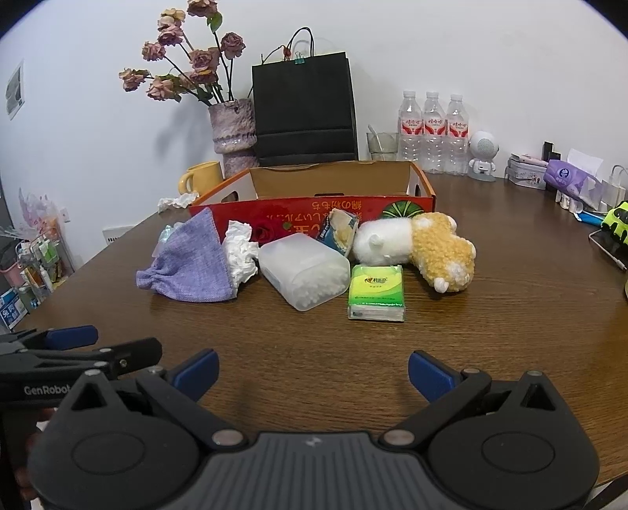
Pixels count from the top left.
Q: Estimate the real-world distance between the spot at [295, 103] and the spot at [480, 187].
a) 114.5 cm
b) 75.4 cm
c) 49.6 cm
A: c
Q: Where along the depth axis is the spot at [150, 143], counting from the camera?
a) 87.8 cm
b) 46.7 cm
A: a
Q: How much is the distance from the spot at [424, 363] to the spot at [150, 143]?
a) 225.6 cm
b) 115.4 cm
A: b
